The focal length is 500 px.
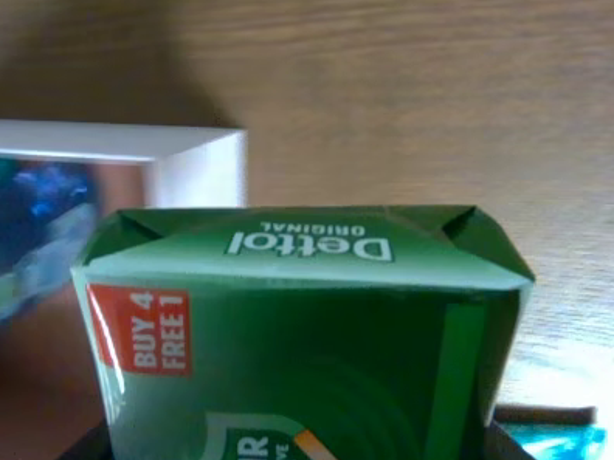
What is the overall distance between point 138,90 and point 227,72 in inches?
2.07

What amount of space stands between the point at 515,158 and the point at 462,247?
0.624 feet

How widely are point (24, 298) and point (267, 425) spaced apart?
0.796ft

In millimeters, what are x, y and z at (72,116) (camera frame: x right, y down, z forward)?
(-135, -65, 282)

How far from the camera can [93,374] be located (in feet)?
1.09

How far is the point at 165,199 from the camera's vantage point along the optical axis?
0.18m

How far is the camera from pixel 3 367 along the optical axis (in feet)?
1.13

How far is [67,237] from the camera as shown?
0.925ft

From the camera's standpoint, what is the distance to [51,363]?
338 millimetres

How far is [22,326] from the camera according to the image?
0.34 metres

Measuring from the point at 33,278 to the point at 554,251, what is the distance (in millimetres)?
266

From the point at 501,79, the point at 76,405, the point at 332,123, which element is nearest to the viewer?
the point at 501,79

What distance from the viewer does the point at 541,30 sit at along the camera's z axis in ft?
0.72

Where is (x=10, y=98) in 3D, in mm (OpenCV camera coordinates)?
(-176, -78, 287)

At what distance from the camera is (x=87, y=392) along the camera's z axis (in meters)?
0.34

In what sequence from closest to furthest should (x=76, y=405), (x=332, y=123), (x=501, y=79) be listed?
(x=501, y=79), (x=332, y=123), (x=76, y=405)

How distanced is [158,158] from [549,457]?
9.85 inches

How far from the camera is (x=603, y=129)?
0.746 feet

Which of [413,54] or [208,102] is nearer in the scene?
[413,54]

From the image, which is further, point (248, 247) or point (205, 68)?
point (205, 68)

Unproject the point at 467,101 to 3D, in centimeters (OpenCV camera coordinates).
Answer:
(7.4, -5.9, 23.6)

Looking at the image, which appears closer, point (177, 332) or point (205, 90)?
point (177, 332)

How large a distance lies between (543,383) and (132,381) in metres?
0.26
